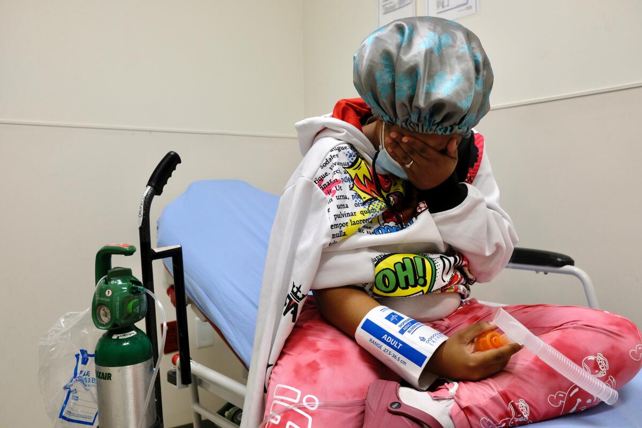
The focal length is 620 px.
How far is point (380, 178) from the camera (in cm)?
119.0
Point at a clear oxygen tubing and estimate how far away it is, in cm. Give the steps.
Location: (554, 359)
Endpoints: (495, 315), (616, 401)
Span in the image = sqrt((616 - 495)**2 + (401 - 315)**2) = 148 px
True span ~ 22.0 cm
Distance from the camera = focal length * true span / span in the image = 620 * 22.0 / 148 = 92.2 cm
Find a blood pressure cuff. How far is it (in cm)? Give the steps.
Location: (400, 344)
Endpoints: (365, 316), (436, 376)
Span in the image = sqrt((436 - 365)**2 + (376 - 316)**2) = 93 px
True span ~ 14.9 cm
Distance from the camera = focal length * true span / span in the image = 620 * 14.9 / 93 = 99.3 cm
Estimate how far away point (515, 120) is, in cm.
170.7
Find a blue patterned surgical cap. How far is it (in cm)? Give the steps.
Location: (425, 76)
Endpoints: (354, 55), (489, 93)
Span in the image = sqrt((489 - 354)**2 + (93 - 55)**2) = 140 px
True span ~ 23.6 cm
Distance from the camera = focal length * true span / span in the image = 620 * 23.6 / 140 = 104.5 cm
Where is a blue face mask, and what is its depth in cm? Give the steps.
Location: (388, 160)
Endpoints: (381, 125), (399, 177)
Span in the image = sqrt((399 - 381)**2 + (177 - 125)**2) = 55 px
True span ~ 10.4 cm
Distance from the camera = focal length * true span / span in the image = 620 * 10.4 / 55 = 117.2 cm
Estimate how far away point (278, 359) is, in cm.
108.3
